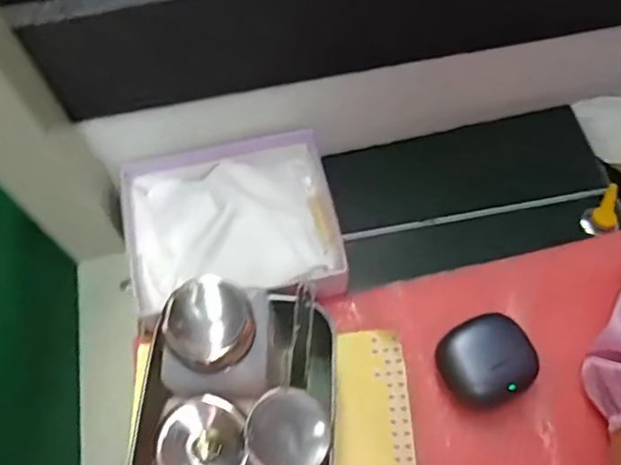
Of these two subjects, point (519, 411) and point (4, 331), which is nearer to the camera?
point (519, 411)

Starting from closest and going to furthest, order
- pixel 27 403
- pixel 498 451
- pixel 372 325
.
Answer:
1. pixel 498 451
2. pixel 372 325
3. pixel 27 403

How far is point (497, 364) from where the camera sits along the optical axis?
1.126 feet

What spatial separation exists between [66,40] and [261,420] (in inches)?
8.55

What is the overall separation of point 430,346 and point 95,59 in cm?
26.1

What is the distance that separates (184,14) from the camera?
0.314 meters

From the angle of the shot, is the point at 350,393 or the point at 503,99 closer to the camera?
the point at 350,393

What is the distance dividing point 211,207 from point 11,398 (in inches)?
8.06

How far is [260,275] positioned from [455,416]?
0.486ft

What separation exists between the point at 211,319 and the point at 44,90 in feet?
0.489

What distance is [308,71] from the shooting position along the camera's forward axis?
0.370 meters

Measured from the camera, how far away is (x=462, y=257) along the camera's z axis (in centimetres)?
44.1

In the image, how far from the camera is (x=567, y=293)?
38.3cm

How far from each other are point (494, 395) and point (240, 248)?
0.588 ft

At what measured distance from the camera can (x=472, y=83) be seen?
43.7 cm

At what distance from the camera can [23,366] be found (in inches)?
17.39

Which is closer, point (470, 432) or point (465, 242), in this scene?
point (470, 432)

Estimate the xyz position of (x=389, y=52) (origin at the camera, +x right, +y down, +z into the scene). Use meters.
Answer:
(0.049, -0.112, 0.370)

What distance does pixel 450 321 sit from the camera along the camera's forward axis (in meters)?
0.383

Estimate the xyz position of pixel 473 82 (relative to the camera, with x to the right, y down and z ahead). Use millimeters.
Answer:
(119, -110, 436)

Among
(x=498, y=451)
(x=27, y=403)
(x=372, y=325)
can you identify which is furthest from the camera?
(x=27, y=403)

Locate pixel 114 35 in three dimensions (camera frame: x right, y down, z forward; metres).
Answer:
(-0.103, -0.104, 0.315)

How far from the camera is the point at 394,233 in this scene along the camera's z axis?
42.8 centimetres
